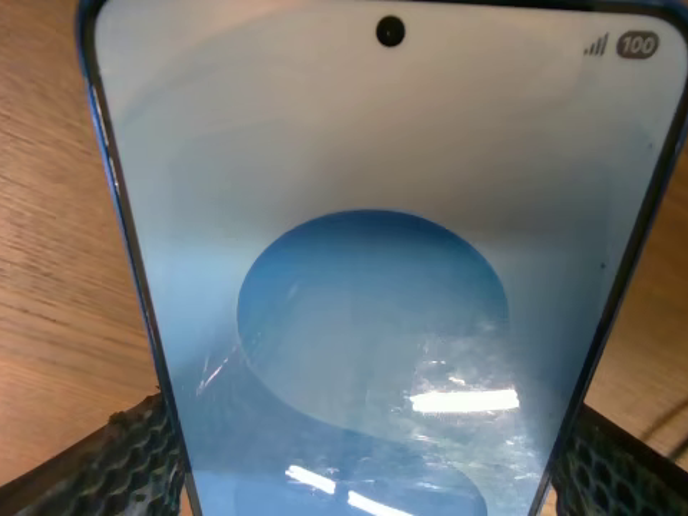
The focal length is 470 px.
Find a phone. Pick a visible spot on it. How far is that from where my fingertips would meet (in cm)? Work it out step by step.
Where the fingertips would meet: pixel (373, 423), depth: about 9.5 cm
Phone: pixel (392, 159), depth: about 6.2 cm
Forward = object depth - fingertip depth = 6.2 - 9.5 = -3.3 cm
Right of the fingertips: about 0.3 cm
Down from the fingertips: about -4.7 cm
Straight-line distance = sqrt(forward^2 + right^2 + down^2) = sqrt((-3.3)^2 + 0.3^2 + (-4.7)^2) = 5.8 cm
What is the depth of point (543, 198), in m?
0.064
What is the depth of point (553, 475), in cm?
9.0
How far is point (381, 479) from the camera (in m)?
0.091
